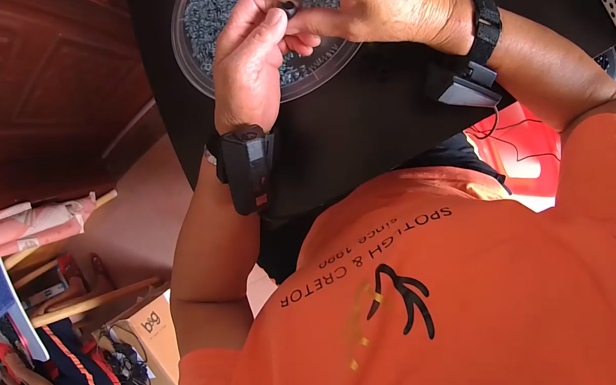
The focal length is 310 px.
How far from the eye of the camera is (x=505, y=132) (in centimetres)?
80.4

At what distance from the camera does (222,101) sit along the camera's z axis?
22.9cm

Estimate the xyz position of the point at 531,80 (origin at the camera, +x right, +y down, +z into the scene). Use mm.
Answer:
(191, -94, 205)

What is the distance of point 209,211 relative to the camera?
278mm

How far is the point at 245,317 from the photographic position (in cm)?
33.4

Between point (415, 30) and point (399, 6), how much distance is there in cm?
2.7

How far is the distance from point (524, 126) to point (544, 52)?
2.543 ft

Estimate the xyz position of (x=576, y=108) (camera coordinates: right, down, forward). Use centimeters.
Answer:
(25.0, -7.5, 20.2)

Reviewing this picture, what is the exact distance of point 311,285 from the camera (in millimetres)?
267

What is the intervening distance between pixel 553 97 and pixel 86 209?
1548 millimetres

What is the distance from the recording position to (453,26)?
0.192 metres

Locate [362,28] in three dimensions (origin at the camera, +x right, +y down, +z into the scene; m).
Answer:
(0.037, -0.115, 0.194)

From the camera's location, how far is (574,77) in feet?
0.602

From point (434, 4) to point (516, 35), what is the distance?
8.1cm

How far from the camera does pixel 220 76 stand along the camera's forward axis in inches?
8.56

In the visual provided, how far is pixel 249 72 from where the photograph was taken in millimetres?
211
